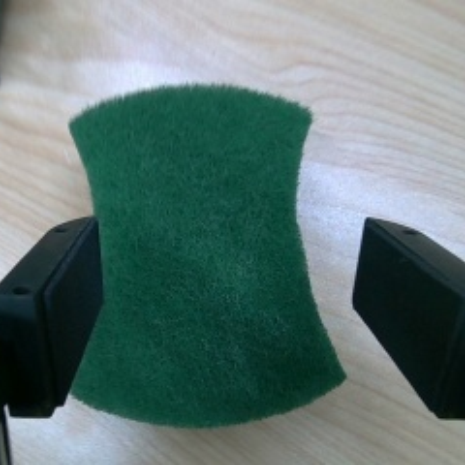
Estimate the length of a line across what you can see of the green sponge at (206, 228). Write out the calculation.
Real size ≈ 10.2 cm
Edge pixels: (204, 85), (209, 425)
Size in the image = sqrt((209 - 204)^2 + (425 - 85)^2) = 340 px
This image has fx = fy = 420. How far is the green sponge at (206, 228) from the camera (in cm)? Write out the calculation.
Distance = focal length * real size / size in the image = 420 * 10.2 / 340 = 12.6 cm
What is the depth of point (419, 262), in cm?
8.0
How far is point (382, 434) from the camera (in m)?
0.138
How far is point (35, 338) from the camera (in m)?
0.067
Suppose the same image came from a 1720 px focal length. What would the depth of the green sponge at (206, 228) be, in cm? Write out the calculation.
Distance = focal length * real size / size in the image = 1720 * 10.2 / 340 = 51.6 cm
